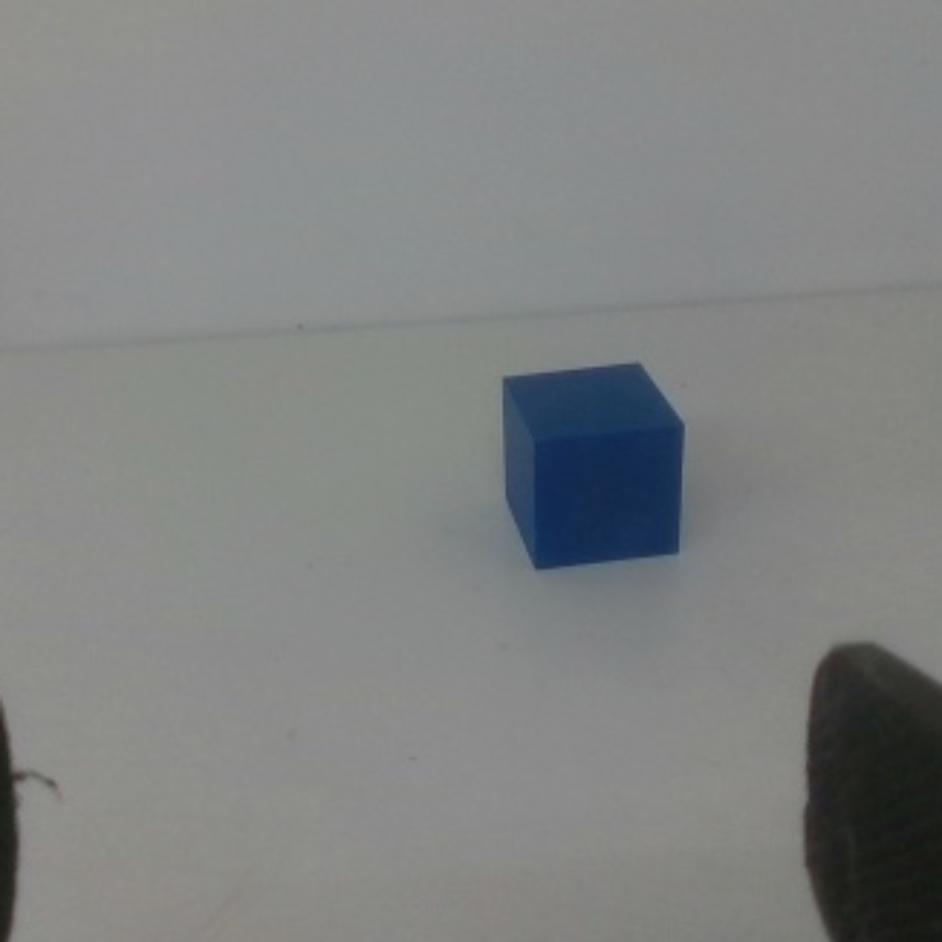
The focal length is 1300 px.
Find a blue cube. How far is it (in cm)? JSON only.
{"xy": [596, 466], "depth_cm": 42.5}
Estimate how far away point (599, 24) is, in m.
0.588
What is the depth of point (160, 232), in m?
0.633
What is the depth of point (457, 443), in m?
0.537
